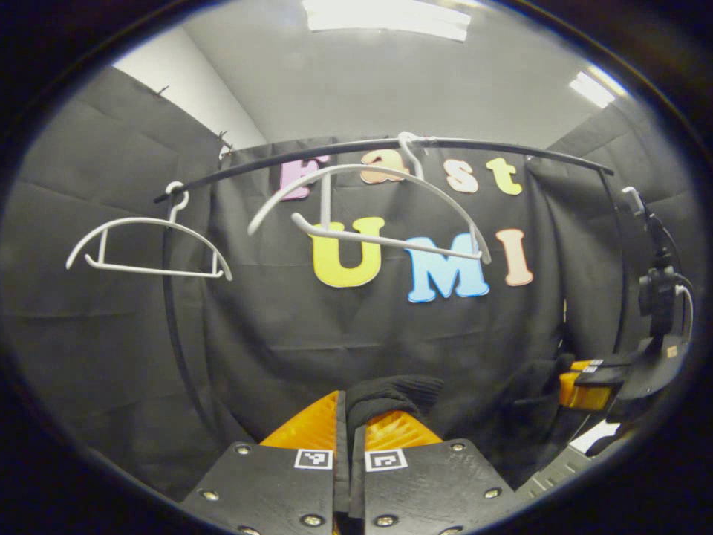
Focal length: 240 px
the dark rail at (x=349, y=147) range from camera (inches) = 12.1
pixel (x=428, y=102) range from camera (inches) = 67.2
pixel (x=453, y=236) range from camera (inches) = 36.3
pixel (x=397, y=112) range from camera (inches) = 75.7
